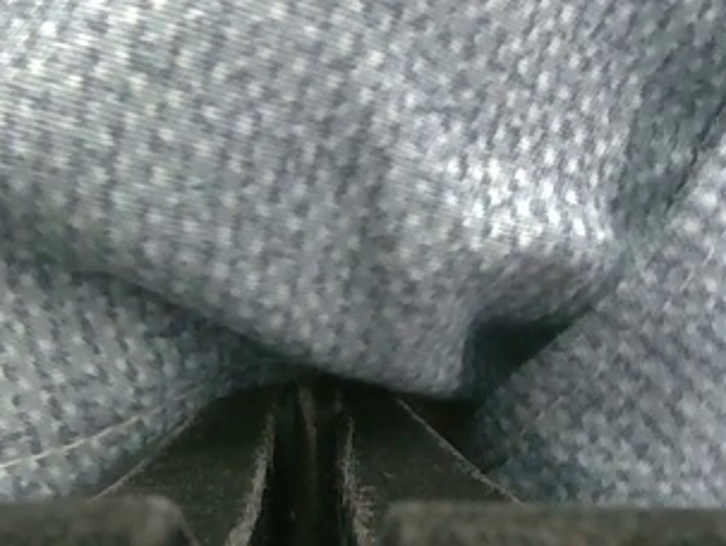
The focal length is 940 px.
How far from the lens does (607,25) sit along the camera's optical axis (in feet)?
0.332

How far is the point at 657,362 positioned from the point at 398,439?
0.099ft

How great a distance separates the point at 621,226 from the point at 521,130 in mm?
16

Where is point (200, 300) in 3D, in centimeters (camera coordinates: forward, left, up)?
(9.4, 1.6, -0.3)

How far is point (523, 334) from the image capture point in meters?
0.109

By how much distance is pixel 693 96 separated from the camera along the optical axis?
0.105 m

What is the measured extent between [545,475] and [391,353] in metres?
0.024

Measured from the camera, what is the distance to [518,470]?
11.0 centimetres

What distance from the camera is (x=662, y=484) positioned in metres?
0.107

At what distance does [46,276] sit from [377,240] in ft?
0.110

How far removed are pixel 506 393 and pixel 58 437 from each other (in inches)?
1.95

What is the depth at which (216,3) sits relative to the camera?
86 millimetres

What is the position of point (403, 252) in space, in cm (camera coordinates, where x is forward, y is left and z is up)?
(9.6, -0.4, 0.2)

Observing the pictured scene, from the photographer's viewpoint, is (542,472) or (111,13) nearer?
(111,13)

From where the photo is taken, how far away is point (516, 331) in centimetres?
10.9

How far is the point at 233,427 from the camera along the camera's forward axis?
0.098 metres

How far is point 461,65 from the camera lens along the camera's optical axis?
95mm

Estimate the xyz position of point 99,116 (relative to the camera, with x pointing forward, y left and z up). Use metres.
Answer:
(0.086, 0.024, 0.015)

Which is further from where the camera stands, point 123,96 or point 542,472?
point 542,472
